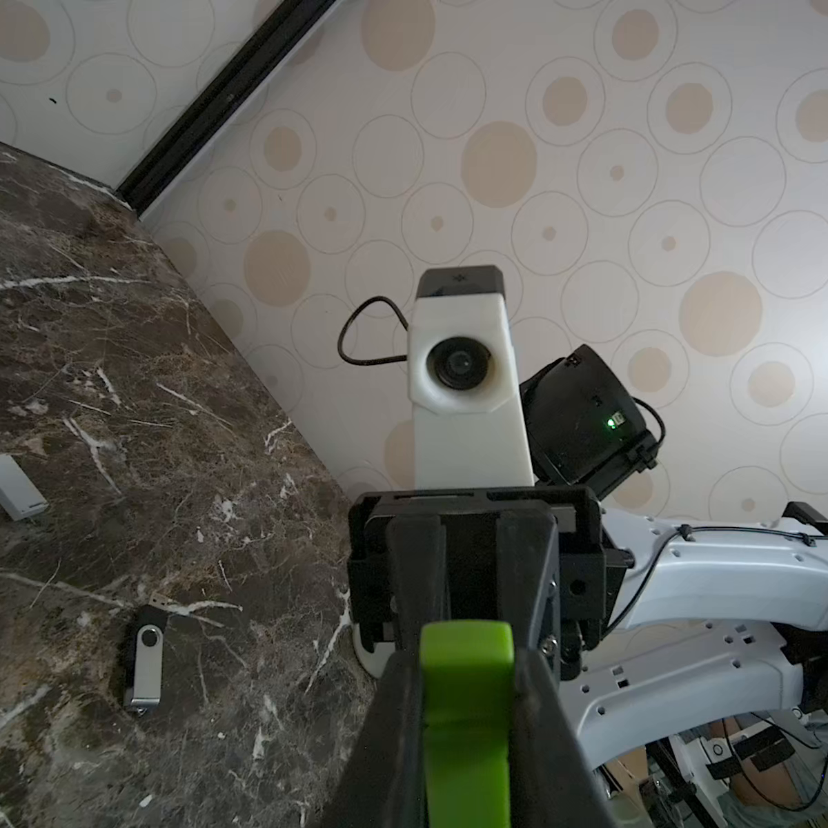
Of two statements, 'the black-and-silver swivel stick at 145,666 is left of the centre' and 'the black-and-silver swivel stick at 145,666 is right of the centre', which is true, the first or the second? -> The first.
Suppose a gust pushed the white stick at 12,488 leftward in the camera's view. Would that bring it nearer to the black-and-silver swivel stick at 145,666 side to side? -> No.
